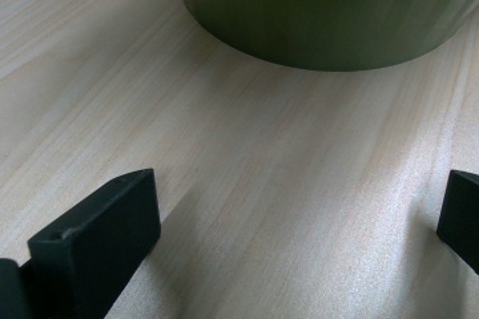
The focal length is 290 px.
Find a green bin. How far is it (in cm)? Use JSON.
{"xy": [330, 32], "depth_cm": 11.0}
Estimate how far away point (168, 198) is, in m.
0.105
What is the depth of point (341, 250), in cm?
9.7
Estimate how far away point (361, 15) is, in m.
0.103
